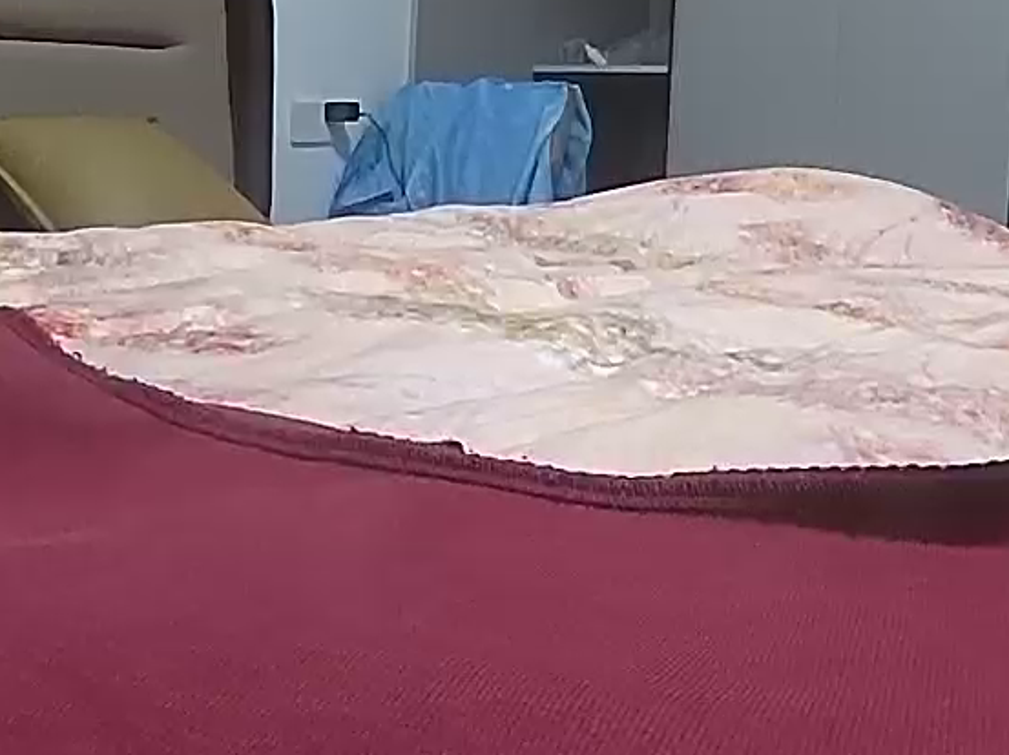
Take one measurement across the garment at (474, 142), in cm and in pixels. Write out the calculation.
True size ≈ 52.2 cm
Edge pixels: (351, 149), (590, 137)
Apparent size = √((590 - 351)² + (149 - 137)²) = 239 px
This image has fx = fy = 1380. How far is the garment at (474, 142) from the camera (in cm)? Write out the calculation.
Distance from the camera = focal length · true size / apparent size = 1380 · 52.2 / 239 = 301.4 cm
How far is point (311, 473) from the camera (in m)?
0.329
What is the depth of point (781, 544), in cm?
29.3
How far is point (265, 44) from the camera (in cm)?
234.7
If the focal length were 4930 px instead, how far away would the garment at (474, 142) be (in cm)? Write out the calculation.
Distance from the camera = focal length · true size / apparent size = 4930 · 52.2 / 239 = 1076.8 cm
